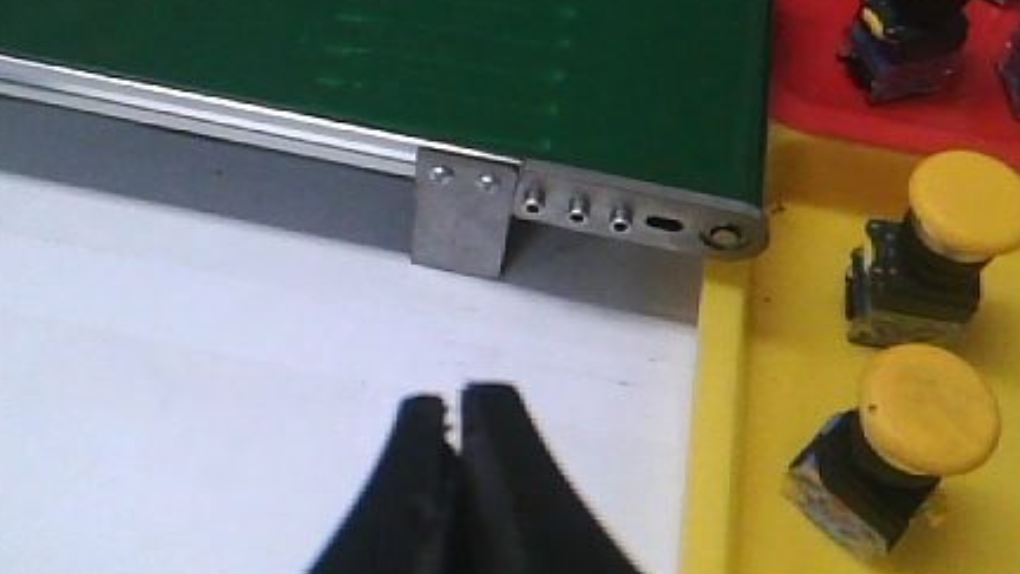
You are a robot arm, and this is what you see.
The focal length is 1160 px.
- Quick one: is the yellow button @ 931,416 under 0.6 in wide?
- No.
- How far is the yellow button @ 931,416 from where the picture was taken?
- 31.9 cm.
